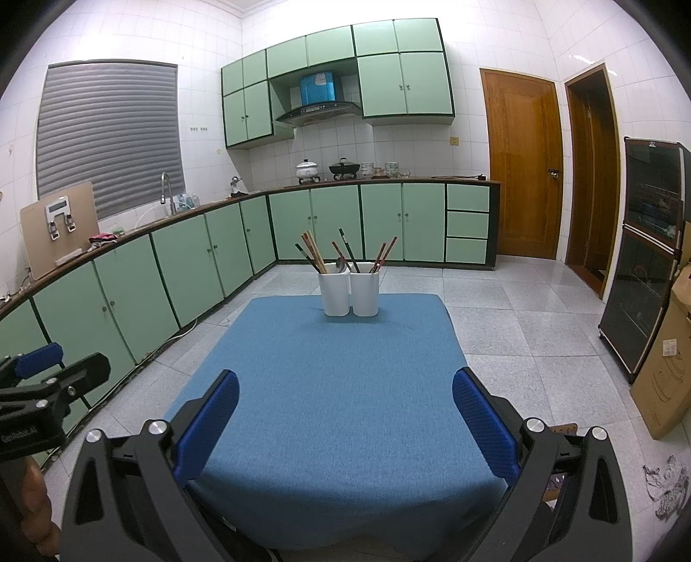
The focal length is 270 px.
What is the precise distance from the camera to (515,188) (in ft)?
7.097

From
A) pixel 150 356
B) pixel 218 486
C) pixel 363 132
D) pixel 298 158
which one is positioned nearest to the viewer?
pixel 218 486

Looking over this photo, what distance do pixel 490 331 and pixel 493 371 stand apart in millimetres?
344

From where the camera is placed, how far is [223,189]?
8.245ft

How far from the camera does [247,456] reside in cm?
33.4

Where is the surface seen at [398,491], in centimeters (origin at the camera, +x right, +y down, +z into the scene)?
(7.0, 26.1, 27.5)

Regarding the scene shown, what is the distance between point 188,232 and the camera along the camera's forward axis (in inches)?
61.76

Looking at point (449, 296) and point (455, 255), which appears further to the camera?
point (455, 255)

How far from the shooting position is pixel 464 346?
1.285m

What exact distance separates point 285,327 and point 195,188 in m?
2.255

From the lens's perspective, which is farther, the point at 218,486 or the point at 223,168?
the point at 223,168

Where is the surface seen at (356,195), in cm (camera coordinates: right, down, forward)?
(10.1, -86.0, 220.4)

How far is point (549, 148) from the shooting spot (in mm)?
1818

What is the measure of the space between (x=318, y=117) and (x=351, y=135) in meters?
0.397

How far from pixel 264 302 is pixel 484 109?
2720 mm

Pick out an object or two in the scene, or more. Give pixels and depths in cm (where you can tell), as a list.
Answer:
- white holders (350, 288): 67.7 cm
- box (667, 367)
- chopsticks (317, 258): 63.1 cm
- spoon (341, 265): 68.8 cm

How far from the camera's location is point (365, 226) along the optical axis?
231.0cm

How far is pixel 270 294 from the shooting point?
6.823 feet
